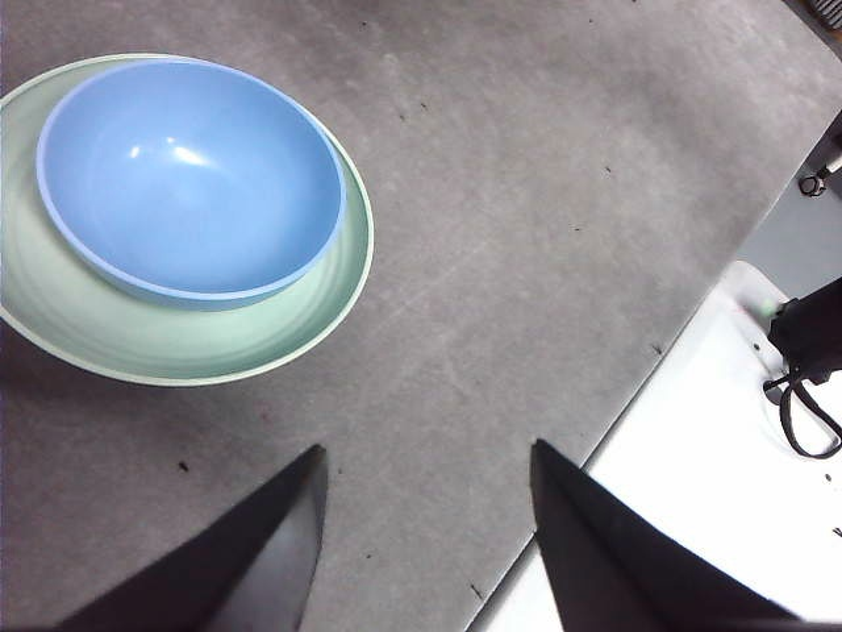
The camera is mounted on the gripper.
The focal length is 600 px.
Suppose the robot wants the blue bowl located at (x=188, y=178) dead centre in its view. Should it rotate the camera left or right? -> Left
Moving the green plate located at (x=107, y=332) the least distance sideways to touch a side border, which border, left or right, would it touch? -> Left
